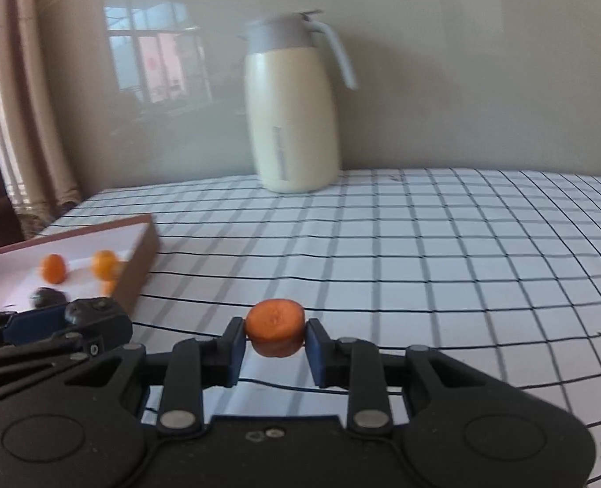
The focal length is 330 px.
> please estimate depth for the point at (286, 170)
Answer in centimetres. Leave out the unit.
46.2
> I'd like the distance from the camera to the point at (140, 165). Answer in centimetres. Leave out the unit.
64.5
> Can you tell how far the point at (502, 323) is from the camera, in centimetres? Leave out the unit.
21.8
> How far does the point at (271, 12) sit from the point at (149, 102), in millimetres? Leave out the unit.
302
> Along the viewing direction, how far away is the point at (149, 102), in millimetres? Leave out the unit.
570
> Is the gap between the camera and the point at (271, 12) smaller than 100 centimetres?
Yes.
